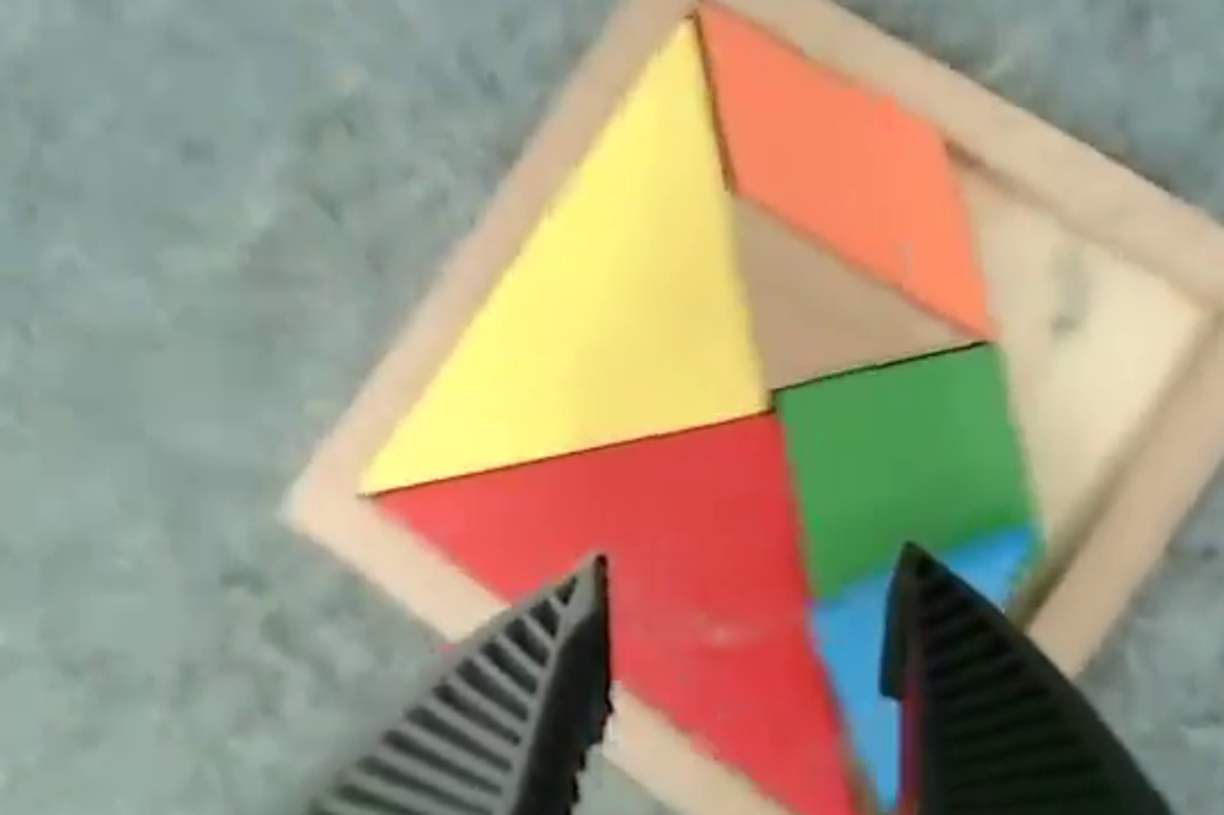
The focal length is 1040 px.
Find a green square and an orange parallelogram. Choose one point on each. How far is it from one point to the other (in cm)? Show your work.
Green square: pixel (903, 460), depth ≈ 15.7 cm
Orange parallelogram: pixel (832, 154), depth ≈ 16.2 cm
Offset across the image ≈ 4.9 cm
Depth offset = 16.2 - 15.7 = 0.5 cm
Distance = sqrt(offset across the image^2 + depth offset^2) = sqrt(4.9^2 + 0.5^2) = 4.9 cm
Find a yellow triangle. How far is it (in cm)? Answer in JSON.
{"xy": [606, 302], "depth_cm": 16.1}
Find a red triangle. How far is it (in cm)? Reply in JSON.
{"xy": [674, 585], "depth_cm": 15.8}
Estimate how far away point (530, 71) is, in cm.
17.5
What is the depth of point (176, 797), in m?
0.171
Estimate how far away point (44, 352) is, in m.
0.182
